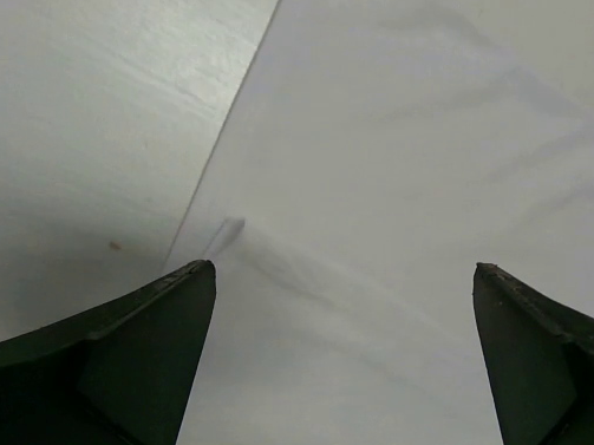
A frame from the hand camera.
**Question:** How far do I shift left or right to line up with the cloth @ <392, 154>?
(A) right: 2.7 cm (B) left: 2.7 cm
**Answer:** (A)

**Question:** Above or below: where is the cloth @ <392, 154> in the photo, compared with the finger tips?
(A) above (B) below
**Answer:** (A)

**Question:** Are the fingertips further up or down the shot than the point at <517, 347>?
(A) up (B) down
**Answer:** (A)

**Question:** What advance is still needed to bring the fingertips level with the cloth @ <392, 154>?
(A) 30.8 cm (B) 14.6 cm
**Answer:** (B)

